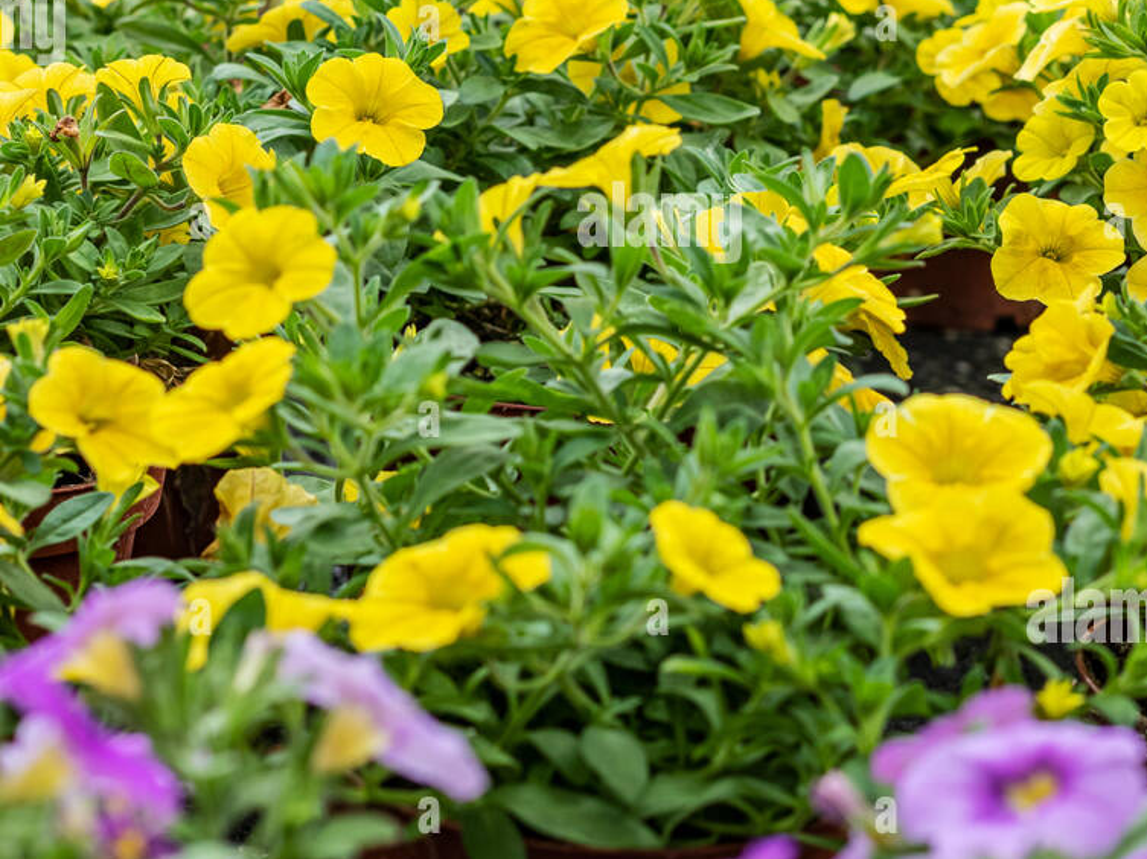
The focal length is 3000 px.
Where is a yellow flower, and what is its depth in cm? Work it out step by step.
Position in the image: (440, 588)
Edge pixels: (351, 631), (544, 553)
Size in the image = √((544 - 351)² + (631 - 553)²) = 208 px
Actual size ≈ 3.7 cm
Depth = focal length · actual size / size in the image = 3000 · 3.7 / 208 = 53.4 cm
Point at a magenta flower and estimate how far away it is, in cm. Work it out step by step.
Position in the image: (1025, 792)
Edge pixels: (899, 804), (1146, 777)
Size in the image = √((1146 - 899)² + (804 - 777)²) = 248 px
Actual size ≈ 3.8 cm
Depth = focal length · actual size / size in the image = 3000 · 3.8 / 248 = 46.0 cm
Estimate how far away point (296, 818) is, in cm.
46.4
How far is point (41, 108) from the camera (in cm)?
72.6
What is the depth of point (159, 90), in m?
0.726
